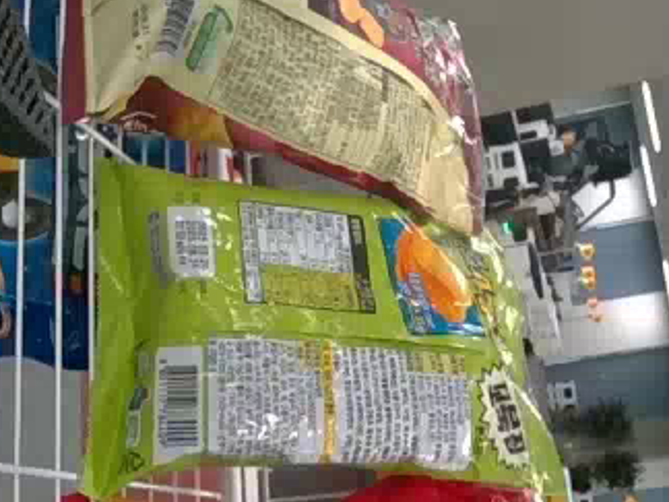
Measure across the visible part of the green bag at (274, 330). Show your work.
Physical size ≈ 21.8 cm
Opposite edges: (97, 329), (520, 333)
Size in pixels = √((520 - 97)² + (333 - 329)²) = 423 px
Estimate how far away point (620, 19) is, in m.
2.090
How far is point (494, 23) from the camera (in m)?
2.095
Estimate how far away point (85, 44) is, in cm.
36.6
